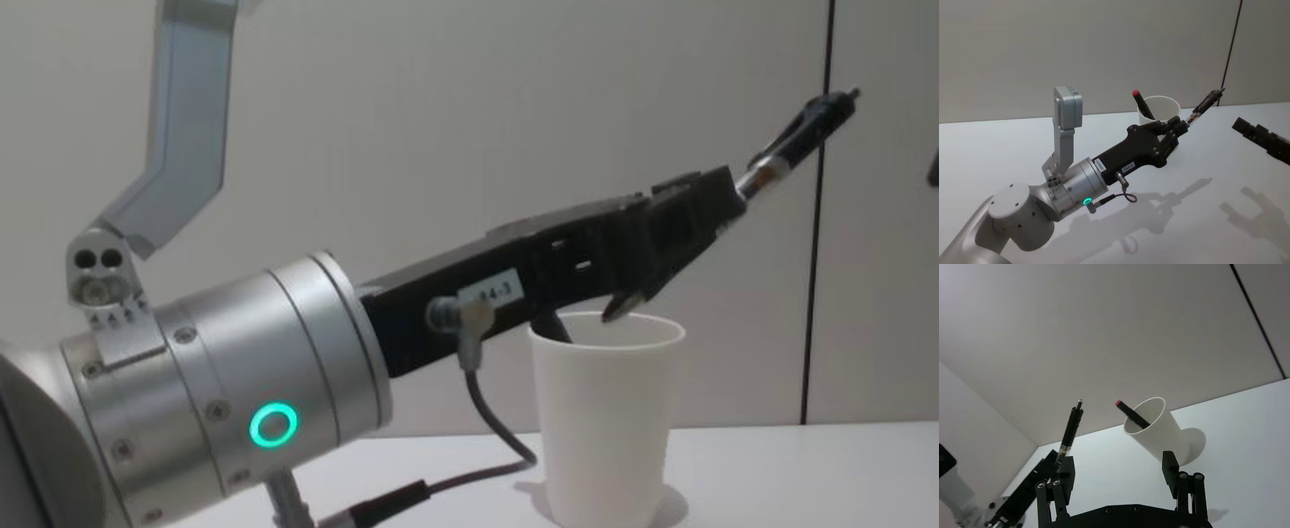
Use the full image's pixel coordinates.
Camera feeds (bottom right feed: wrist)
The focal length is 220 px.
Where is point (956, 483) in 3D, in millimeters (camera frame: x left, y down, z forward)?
(215, 120, 293)

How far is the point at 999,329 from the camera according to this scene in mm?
565

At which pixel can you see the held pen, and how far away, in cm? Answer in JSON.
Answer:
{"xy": [1071, 426], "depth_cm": 21.7}

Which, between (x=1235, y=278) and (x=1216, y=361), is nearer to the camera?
(x=1235, y=278)

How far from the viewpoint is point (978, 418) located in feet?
2.650

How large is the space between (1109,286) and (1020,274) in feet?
0.639

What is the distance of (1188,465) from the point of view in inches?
15.18

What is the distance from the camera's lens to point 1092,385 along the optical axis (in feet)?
1.936

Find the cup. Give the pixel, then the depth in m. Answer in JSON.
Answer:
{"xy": [1156, 429], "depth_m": 0.347}

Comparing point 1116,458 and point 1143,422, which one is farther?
point 1116,458

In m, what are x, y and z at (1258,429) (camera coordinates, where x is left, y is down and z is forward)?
(-0.235, 0.053, 0.346)

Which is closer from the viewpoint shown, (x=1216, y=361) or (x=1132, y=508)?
(x=1132, y=508)

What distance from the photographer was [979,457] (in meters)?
0.778

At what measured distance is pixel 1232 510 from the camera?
0.944 ft

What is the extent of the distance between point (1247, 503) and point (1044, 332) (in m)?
0.510

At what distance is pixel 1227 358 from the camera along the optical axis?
15.80 inches

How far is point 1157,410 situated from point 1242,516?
203mm

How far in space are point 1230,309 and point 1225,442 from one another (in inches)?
8.68

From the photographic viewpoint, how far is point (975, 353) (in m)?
0.685
